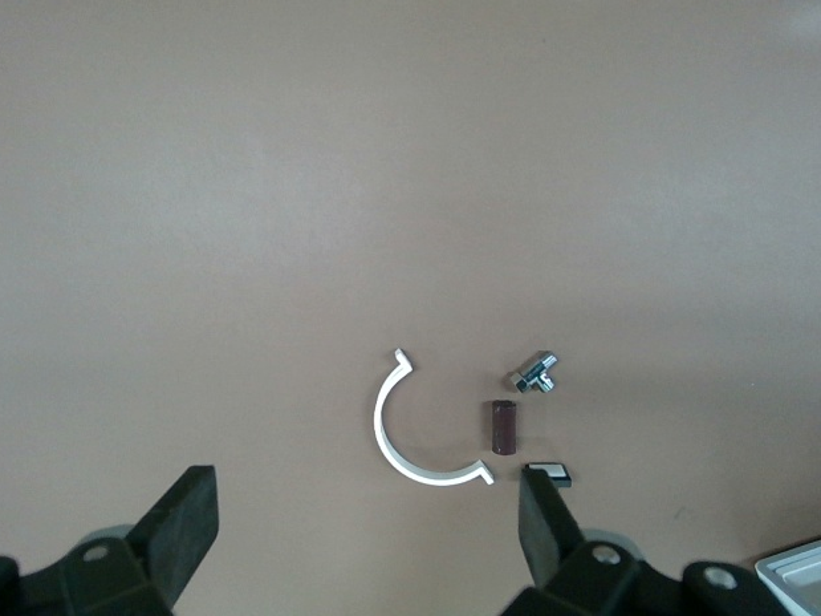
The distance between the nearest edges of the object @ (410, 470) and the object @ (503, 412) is 2.1cm.
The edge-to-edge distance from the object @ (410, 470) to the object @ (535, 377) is 9.4cm.
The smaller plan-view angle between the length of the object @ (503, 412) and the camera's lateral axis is 90°.
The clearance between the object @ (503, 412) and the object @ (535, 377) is 1.7cm.
